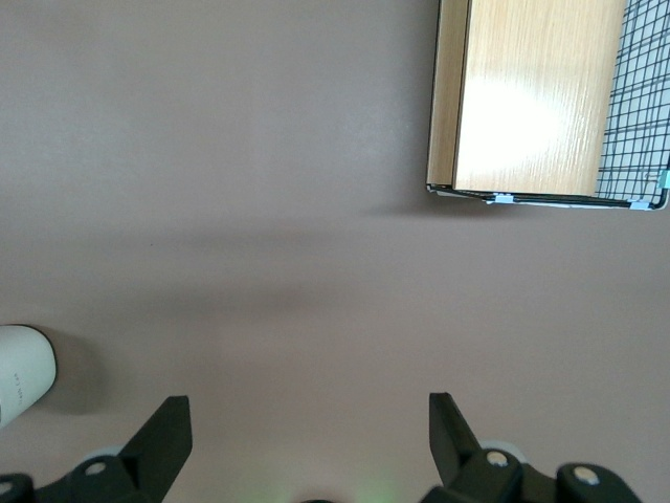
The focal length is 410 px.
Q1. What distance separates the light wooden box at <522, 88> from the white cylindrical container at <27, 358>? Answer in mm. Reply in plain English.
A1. Straight-line distance, the light wooden box at <522, 88> to the white cylindrical container at <27, 358>: 750 mm.

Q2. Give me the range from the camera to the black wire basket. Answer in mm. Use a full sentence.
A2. The z-distance from the camera to the black wire basket is 394 mm.

